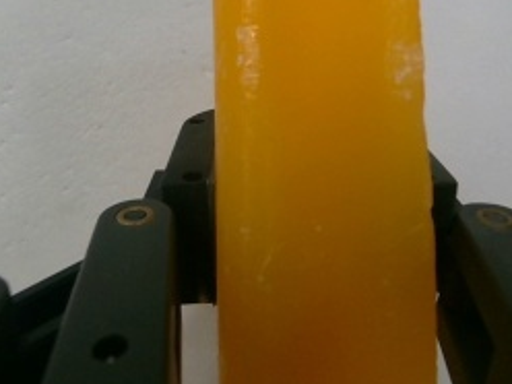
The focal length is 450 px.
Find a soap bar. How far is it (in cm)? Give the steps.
Location: (329, 285)
Edge pixels: (215, 160), (428, 156)
Size in pixels = √((428 - 215)² + (160 - 156)²) = 213 px
True size ≈ 3.5 cm
Distance from the camera = focal length × true size / size in pixels = 450 × 3.5 / 213 = 7.4 cm
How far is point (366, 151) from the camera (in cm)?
7.2
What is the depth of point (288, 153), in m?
0.072
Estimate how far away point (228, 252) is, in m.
0.075
